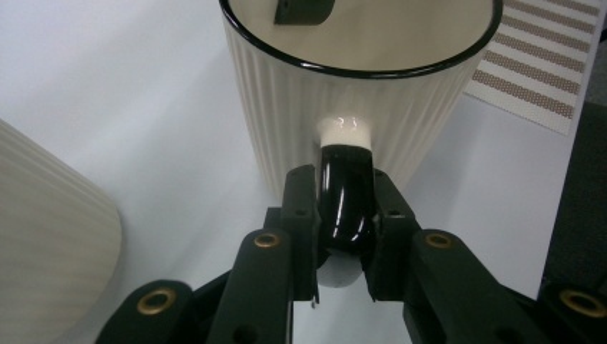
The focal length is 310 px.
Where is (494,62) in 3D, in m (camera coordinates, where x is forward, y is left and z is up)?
(0.219, -0.135, 0.078)

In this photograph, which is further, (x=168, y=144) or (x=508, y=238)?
(x=168, y=144)

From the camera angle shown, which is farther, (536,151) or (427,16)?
(536,151)

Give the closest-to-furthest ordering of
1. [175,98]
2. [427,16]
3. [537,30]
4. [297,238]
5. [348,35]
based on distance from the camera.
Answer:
[297,238]
[427,16]
[348,35]
[175,98]
[537,30]

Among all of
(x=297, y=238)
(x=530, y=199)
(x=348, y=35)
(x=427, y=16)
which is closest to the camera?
(x=297, y=238)

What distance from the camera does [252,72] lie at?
79 mm

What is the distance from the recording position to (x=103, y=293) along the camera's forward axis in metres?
0.149

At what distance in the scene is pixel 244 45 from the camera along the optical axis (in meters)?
0.073

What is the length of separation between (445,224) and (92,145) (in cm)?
21.0

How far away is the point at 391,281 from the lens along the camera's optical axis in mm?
77

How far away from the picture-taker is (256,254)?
6.6 centimetres

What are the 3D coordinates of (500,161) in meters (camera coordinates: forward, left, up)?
(0.184, -0.117, 0.007)

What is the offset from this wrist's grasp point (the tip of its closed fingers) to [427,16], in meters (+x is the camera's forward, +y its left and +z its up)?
(0.007, -0.039, 0.068)

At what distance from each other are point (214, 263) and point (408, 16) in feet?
0.477

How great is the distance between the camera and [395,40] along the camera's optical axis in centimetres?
14.5

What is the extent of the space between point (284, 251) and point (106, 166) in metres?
0.160

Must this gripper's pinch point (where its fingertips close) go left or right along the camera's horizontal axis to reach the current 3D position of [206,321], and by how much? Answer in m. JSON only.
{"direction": "left", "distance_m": 0.030}

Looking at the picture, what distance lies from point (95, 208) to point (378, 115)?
133 millimetres

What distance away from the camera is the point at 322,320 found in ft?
0.477

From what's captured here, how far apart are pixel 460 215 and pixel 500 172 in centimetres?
3.9

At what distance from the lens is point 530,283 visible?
0.153 metres

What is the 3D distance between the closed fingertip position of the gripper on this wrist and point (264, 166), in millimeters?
39

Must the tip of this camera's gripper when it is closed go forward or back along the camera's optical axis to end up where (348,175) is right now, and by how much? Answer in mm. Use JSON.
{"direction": "back", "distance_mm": 38}

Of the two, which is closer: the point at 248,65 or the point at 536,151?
the point at 248,65

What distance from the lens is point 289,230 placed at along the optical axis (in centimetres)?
7.3

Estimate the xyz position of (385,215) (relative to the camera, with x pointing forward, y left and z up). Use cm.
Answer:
(7.3, -1.9, -1.0)

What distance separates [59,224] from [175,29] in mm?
173
